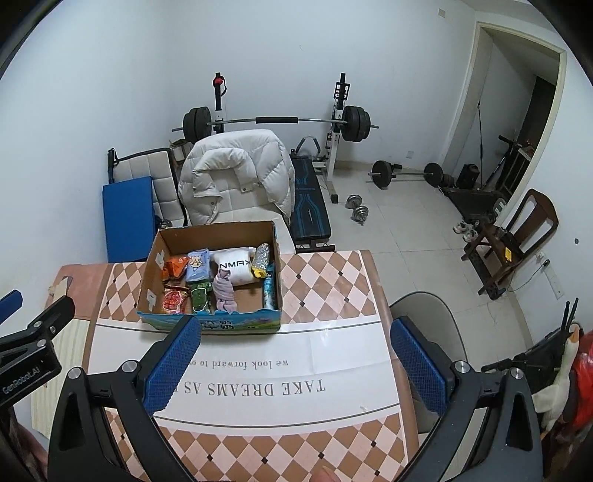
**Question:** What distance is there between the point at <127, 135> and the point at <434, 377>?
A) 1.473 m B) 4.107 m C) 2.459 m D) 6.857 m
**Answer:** A

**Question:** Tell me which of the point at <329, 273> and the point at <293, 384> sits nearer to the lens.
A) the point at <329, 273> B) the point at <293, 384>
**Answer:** B

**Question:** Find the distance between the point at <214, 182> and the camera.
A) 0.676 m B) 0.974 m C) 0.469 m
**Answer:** B

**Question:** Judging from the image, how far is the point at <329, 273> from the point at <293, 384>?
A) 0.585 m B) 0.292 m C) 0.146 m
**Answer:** B

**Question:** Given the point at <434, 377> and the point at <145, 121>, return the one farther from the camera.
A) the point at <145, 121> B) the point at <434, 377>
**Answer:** A

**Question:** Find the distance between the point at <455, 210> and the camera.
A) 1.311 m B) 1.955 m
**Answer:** B

